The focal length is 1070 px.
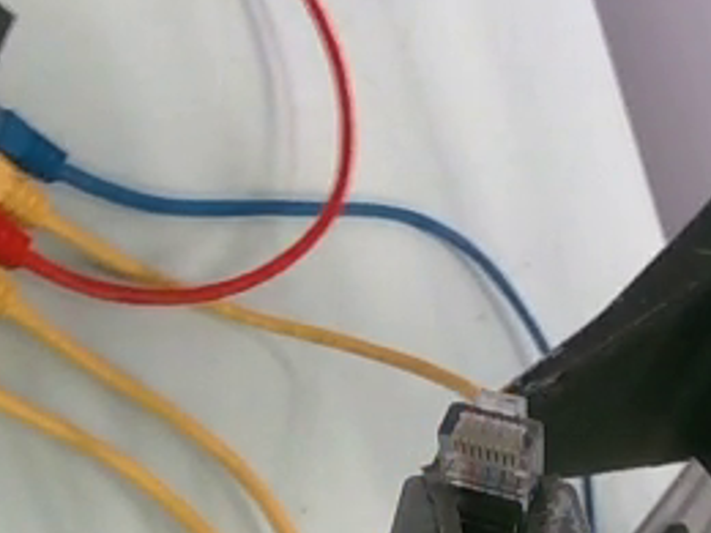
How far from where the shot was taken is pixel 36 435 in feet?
1.057

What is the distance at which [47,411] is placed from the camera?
12.39 inches

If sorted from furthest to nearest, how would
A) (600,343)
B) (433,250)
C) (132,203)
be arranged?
(433,250) > (132,203) > (600,343)

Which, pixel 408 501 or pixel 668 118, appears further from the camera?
pixel 668 118

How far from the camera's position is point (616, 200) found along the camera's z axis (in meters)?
0.696

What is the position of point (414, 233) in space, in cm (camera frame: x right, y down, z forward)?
(2.8, -1.4, 49.9)

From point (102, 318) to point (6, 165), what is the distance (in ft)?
0.187

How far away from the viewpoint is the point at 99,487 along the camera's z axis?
334mm

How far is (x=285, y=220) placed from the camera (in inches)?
16.94

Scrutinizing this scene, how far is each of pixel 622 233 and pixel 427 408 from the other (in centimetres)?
27.3

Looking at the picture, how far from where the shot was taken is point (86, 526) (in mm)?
326

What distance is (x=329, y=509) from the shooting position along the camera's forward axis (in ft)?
1.346

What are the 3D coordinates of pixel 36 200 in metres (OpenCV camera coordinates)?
(-0.090, -0.018, 0.326)

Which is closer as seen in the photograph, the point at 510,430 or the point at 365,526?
the point at 510,430

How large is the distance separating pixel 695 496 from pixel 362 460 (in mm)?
354

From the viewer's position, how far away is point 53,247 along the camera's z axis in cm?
34.4

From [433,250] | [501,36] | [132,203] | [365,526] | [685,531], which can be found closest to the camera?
[132,203]

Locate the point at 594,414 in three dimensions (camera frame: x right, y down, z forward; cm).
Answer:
(4.7, 2.9, 20.6)

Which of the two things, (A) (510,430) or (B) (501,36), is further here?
(B) (501,36)

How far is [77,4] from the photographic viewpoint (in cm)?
37.6

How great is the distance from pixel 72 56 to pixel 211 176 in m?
0.063

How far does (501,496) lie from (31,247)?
241mm

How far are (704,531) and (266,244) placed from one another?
419 millimetres
